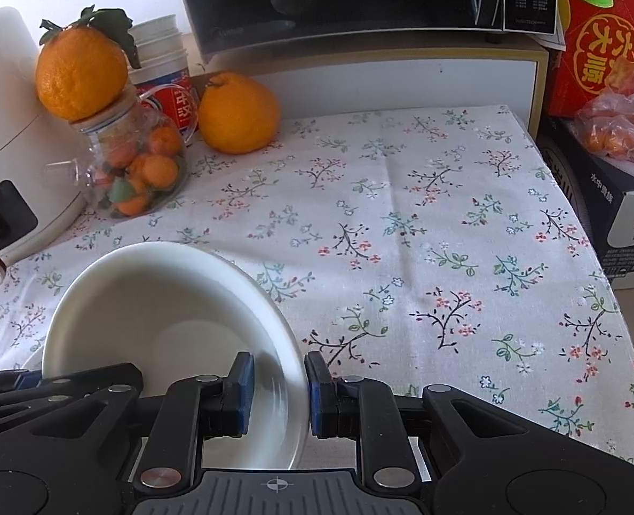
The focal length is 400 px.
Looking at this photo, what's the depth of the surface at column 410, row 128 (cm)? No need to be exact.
47 centimetres.
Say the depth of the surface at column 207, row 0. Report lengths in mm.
375 millimetres.
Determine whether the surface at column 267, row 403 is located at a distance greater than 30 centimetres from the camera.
Nope.
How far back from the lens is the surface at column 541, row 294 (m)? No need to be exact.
0.28 metres.
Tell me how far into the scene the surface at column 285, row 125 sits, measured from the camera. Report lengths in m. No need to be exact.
0.50 metres.
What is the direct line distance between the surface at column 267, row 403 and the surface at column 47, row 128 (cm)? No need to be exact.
43 centimetres.
